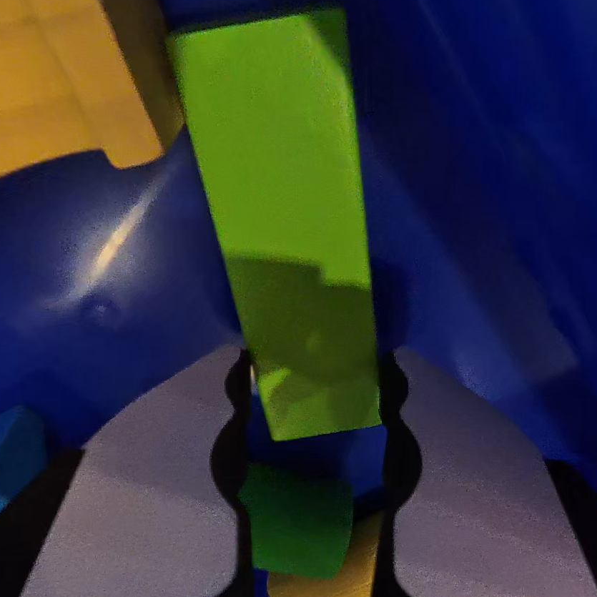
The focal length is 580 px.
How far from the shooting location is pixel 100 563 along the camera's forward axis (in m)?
0.071

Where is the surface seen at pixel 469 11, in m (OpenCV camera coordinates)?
(0.016, -0.026, 0.058)

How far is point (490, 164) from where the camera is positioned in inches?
4.31

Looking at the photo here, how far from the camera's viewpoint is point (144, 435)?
9.6cm

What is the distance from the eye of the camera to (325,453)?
174 millimetres

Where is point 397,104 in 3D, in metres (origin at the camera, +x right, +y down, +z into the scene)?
(0.020, -0.037, 0.121)

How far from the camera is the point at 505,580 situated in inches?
2.66

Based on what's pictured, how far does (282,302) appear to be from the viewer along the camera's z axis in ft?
0.404

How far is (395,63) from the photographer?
118 mm

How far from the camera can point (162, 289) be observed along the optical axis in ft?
0.477

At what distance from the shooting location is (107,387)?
0.162 m
